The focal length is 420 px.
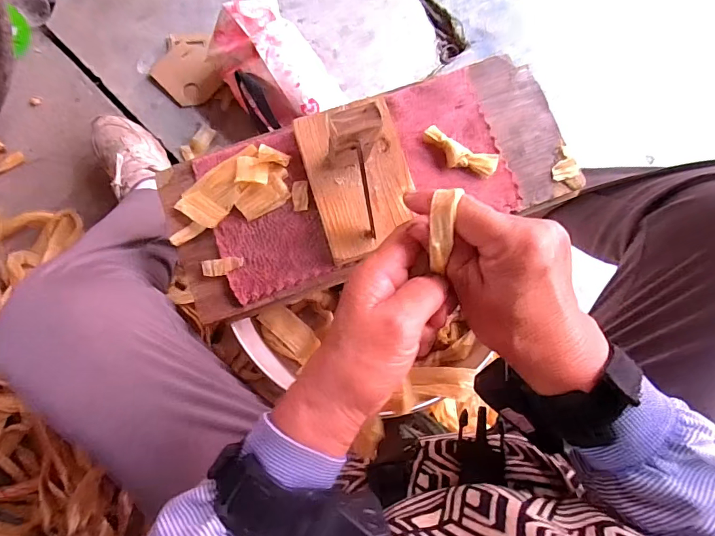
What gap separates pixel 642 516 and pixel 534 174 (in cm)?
28.6

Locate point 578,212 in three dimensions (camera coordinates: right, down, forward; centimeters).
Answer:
(25.4, -6.5, 48.9)

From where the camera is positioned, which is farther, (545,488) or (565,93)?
(565,93)

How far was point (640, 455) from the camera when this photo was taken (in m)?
0.241

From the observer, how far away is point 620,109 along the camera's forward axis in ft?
2.519

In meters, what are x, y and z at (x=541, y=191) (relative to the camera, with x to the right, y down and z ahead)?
(0.177, -0.073, 0.408)

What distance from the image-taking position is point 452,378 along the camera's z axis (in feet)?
1.337

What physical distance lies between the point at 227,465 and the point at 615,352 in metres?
0.236

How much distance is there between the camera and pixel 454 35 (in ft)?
2.519

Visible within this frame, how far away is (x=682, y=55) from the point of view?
64.8 centimetres

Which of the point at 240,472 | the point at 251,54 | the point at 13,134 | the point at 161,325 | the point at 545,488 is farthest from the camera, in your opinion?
the point at 13,134

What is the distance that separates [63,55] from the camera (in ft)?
2.387

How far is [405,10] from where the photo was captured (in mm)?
765

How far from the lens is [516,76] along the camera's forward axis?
423 millimetres

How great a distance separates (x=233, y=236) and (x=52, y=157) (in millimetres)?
549

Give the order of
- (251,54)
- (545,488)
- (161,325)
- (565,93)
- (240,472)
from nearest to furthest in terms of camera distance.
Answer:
(240,472) < (545,488) < (161,325) < (251,54) < (565,93)

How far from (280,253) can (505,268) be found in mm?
223

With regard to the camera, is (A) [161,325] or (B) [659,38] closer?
(A) [161,325]

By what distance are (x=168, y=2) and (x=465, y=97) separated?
635mm

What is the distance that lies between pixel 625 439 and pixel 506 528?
0.284 ft

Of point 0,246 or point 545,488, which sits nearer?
point 545,488

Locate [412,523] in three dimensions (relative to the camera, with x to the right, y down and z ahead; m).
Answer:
(0.032, 0.151, 0.249)

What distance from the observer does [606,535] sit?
0.227 meters
